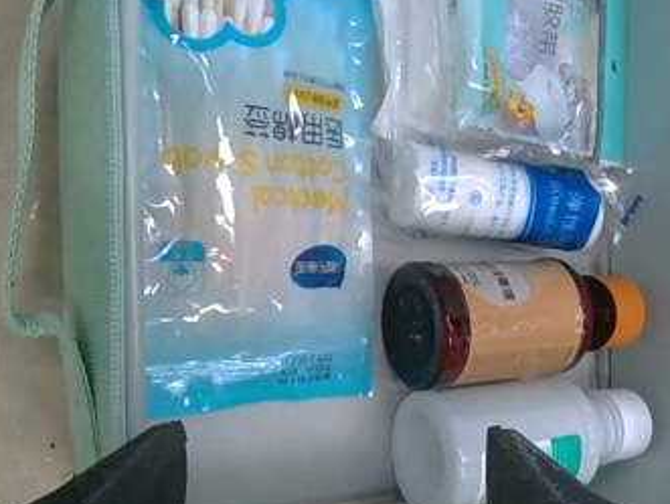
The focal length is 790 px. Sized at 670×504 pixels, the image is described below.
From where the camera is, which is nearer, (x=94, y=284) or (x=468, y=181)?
(x=94, y=284)

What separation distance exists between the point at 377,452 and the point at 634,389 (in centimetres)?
11.2

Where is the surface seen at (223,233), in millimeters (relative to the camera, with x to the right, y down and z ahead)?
(-35, -5, 255)

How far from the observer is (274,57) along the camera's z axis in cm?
26.2

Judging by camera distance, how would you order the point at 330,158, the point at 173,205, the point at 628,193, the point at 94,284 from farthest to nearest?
the point at 628,193 > the point at 330,158 > the point at 173,205 > the point at 94,284

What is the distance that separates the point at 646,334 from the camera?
309 mm

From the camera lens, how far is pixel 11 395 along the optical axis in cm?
24.7

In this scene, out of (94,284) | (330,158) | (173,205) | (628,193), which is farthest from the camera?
(628,193)

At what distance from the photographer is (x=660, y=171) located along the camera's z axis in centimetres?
30.6

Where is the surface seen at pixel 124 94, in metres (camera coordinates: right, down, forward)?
(-0.049, -0.036, 0.189)

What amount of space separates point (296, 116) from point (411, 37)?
0.175 feet

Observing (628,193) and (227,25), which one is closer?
(227,25)

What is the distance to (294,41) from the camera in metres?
0.267

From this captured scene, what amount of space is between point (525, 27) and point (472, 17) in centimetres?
2.2

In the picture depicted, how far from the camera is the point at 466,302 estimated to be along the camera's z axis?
0.261 meters

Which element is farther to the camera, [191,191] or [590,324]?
[590,324]

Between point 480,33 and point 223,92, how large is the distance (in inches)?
3.62

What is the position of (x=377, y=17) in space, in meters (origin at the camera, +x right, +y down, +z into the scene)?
(0.015, -0.082, 0.284)

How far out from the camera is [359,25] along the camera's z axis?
282 millimetres

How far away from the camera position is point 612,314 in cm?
29.5

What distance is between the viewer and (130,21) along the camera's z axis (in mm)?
189

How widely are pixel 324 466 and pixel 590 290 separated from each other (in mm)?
118

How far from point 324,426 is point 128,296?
11.6 cm
